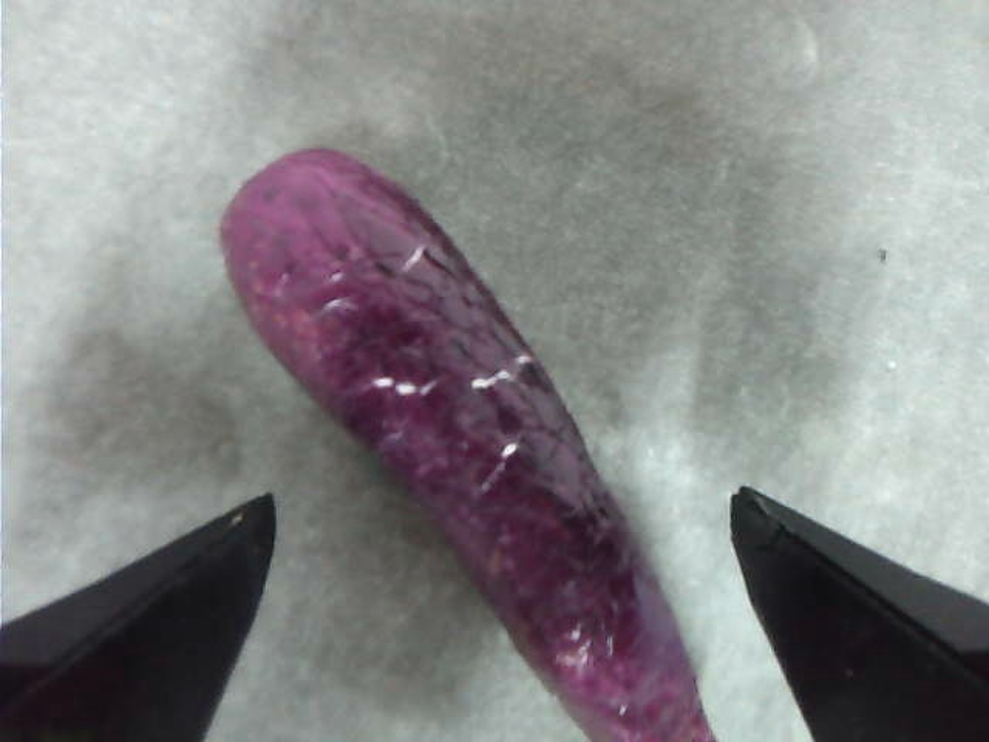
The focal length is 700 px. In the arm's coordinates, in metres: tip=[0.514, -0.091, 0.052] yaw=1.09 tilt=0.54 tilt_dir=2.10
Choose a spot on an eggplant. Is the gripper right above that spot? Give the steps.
Eggplant: at (450, 433)
Spot straight below the gripper: (506, 514)
Offset right in the image: about -0.013 m
Offset up in the image: about 0.015 m
Image right, in the arm's axes = (cos(yaw), sin(yaw)) = (cos(1.09), sin(1.09)) = (0.462, 0.887)
Image up, in the arm's axes = (-sin(yaw), cos(yaw)) = (-0.887, 0.462)
Move = offset right * image right + offset up * image up = -0.013 * (0.462, 0.887) + 0.015 * (-0.887, 0.462) = (-0.019, -0.005) m
Target = tip + move = (0.514, -0.091) + (-0.019, -0.005) = (0.495, -0.096) m
Distance to move = sqrt((-0.019)^2 + (-0.005)^2) = 0.01965 m
Lined up (within 0.02 m)? 0.01965 < 0.02, so yes
